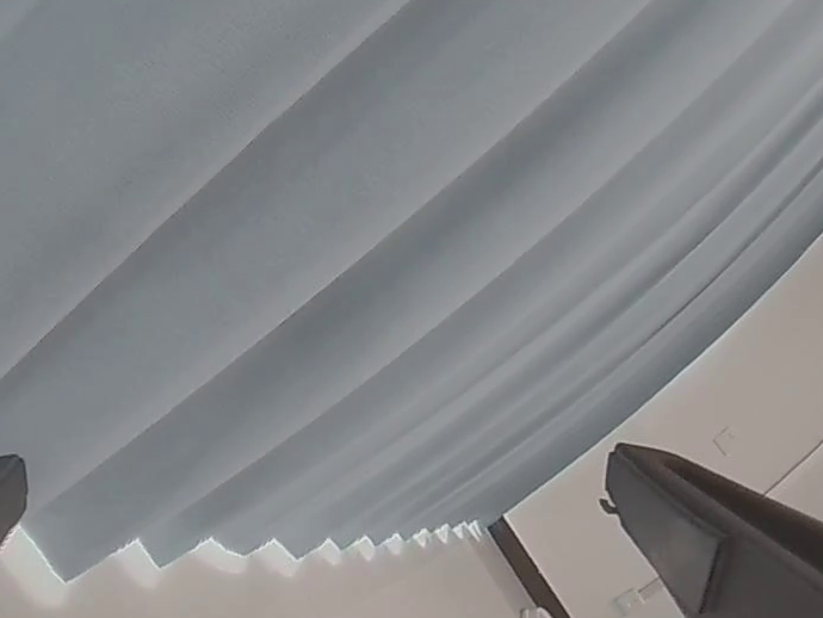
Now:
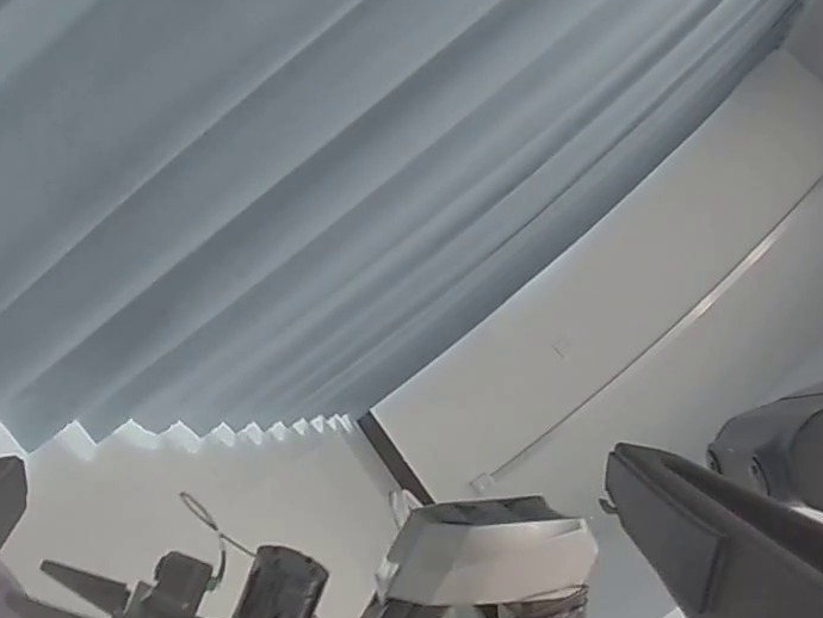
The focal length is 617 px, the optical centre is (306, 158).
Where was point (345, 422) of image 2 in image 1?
[474, 530]
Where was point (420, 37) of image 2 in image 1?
[586, 18]
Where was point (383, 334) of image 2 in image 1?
[522, 435]
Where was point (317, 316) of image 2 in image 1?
[443, 418]
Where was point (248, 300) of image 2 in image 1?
[353, 400]
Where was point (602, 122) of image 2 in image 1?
[784, 169]
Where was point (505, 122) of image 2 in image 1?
[683, 164]
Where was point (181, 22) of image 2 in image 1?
out of view
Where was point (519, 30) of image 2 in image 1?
[705, 29]
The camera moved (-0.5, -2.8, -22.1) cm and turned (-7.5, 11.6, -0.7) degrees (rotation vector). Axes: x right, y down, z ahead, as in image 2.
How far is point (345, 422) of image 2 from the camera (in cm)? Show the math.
In image 1: (474, 530)
Lens distortion: too large to triangulate
Depth by eye ≈ 262.8 cm
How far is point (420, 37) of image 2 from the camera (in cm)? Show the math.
In image 1: (586, 18)
Lens distortion: too large to triangulate
Depth by eye ≈ 67.7 cm
